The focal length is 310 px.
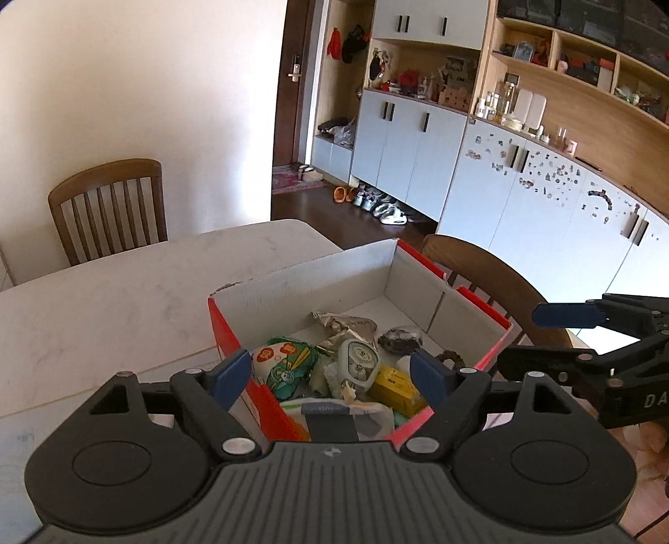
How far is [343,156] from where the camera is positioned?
269.4cm

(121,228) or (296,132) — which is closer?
(121,228)

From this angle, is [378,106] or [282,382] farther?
[378,106]

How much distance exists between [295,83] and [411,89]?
1172mm

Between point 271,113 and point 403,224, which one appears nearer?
point 271,113

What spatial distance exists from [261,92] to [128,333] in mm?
1114

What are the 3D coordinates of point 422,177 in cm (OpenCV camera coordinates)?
(65.0, -72.6, 209.6)

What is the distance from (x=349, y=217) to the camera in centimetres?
243.1

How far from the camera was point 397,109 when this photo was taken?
2.05 m

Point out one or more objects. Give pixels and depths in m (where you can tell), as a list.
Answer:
- pale table [125, 293]: 0.434 m
- brown ring [450, 357]
- crumpled foil wrapper [346, 324]: 0.385 m
- yellow small box [395, 386]: 0.309 m
- red cardboard box [468, 303]: 0.361 m
- green snack packet [284, 366]: 0.325 m

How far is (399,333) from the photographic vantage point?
40.4cm

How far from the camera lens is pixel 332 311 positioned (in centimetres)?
45.3

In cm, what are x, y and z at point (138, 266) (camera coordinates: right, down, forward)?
(-34.6, -2.3, 48.9)

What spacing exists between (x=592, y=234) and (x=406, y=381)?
167.0 cm

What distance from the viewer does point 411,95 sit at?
212.4 cm

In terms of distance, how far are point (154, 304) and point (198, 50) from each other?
991 millimetres

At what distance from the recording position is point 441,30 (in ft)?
4.87

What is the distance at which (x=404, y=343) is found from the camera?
0.39 metres
